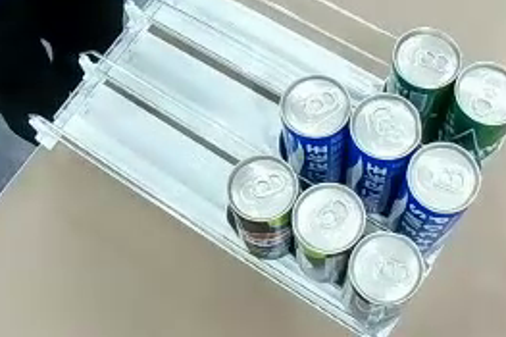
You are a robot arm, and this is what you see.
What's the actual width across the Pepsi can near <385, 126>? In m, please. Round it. 0.04 m.
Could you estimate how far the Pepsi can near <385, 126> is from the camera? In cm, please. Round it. 48 cm.
